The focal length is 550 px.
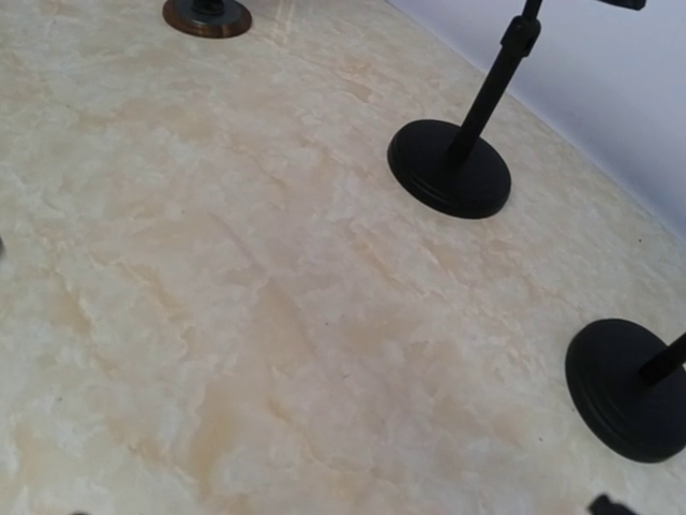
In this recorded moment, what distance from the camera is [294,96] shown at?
48.5 cm

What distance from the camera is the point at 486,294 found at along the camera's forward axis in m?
0.391

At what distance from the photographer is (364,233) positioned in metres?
0.397

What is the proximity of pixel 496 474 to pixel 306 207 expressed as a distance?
223 millimetres

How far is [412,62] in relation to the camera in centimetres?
58.7

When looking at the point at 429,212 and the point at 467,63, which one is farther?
the point at 467,63

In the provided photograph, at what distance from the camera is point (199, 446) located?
26.8cm

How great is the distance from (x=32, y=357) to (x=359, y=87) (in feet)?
1.261

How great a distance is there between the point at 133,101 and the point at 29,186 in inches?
4.82

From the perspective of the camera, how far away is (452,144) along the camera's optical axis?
45.2 cm

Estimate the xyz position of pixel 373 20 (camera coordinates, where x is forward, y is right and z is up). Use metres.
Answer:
(0.634, 0.043, 0.289)

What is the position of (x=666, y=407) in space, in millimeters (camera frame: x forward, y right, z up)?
(344, 231, -105)

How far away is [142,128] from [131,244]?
118mm

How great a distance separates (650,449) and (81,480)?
343 millimetres

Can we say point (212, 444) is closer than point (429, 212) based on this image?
Yes

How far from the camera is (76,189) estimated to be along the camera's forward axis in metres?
0.352

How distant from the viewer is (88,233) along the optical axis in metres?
0.332

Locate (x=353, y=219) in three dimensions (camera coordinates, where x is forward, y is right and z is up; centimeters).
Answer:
(40.4, 1.1, 2.9)

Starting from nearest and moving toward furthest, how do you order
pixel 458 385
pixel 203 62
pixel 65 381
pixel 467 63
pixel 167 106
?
1. pixel 65 381
2. pixel 458 385
3. pixel 167 106
4. pixel 203 62
5. pixel 467 63

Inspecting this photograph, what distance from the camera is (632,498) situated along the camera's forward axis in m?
0.311

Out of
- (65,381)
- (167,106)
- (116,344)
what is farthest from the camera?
(167,106)

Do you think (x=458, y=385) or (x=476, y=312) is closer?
(x=458, y=385)

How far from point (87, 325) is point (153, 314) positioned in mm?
39
